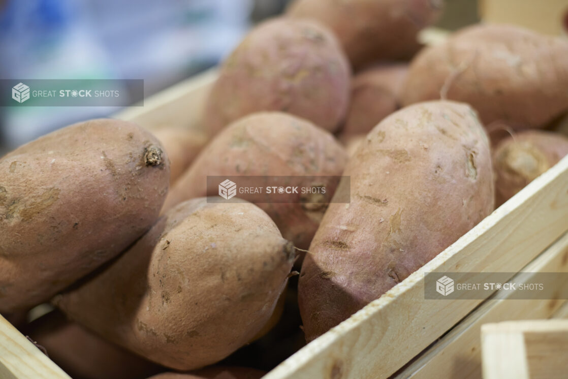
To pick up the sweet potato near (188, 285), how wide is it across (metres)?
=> Something like 0.09 m.
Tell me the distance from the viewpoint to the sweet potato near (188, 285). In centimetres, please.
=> It's 39 cm away.
